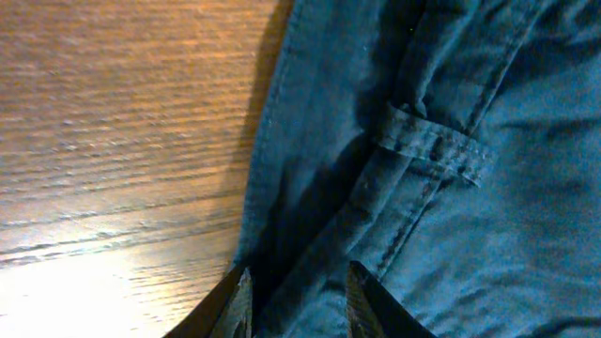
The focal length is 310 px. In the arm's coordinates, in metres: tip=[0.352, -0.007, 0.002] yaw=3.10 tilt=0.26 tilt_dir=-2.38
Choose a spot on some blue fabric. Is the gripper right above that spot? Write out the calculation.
Blue fabric: pixel (426, 168)
Going straight down, the gripper lands at: (292, 256)
Error right in the image ≈ 0.048 m
Error up in the image ≈ 0.030 m
Image right, in the arm's axes = (cos(yaw), sin(yaw)) = (cos(3.10), sin(3.10)) = (-0.999, 0.042)
Image up, in the arm's axes = (-sin(yaw), cos(yaw)) = (-0.042, -0.999)
Move = error right * image right + error up * image up = 0.048 * (-0.999, 0.042) + 0.030 * (-0.042, -0.999) = (-0.049, -0.028) m
New position = tip + move = (0.352, -0.007) + (-0.049, -0.028) = (0.303, -0.035) m
Distance to move = sqrt((-0.049)^2 + (-0.028)^2) = 0.056 m
Lined up (within 0.02 m)? 0.056 >= 0.02, so no
